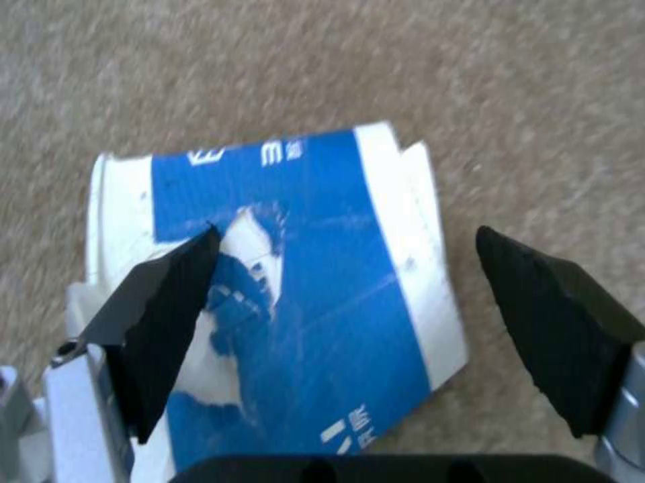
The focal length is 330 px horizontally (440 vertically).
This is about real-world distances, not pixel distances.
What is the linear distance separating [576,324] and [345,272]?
0.272 feet

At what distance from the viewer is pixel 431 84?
0.183 m

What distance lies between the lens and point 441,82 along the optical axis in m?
0.182

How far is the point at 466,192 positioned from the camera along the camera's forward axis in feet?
0.556

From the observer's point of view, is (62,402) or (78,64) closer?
(62,402)

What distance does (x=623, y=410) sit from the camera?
71 millimetres

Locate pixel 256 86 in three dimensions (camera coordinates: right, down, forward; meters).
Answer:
(-0.039, -0.067, 0.188)

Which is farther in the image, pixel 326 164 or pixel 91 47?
pixel 91 47

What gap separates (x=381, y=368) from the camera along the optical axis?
0.138m

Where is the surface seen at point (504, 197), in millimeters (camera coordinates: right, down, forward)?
(94, -17, 167)

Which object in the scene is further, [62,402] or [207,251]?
[207,251]

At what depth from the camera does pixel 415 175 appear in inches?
6.32

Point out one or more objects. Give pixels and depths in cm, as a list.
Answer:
- carpet (504, 80): 18.1 cm

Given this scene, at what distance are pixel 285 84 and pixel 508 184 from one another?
0.421ft

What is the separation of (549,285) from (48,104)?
0.260 meters

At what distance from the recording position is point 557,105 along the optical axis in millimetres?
176

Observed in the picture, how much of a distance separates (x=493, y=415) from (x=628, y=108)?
14.5cm

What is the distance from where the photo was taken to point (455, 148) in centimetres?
17.5
